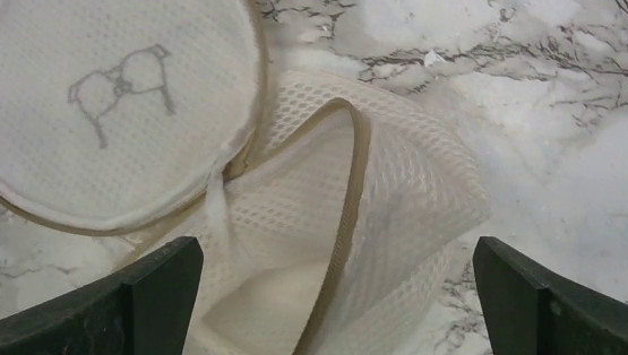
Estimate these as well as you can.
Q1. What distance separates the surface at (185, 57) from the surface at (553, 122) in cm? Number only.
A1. 19.0

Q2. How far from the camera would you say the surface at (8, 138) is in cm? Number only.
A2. 25.3

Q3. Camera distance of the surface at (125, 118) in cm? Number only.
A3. 25.2

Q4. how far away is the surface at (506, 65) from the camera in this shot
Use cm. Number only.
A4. 24.0

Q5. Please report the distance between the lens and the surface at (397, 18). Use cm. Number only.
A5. 24.6

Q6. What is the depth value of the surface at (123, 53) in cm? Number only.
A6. 25.9

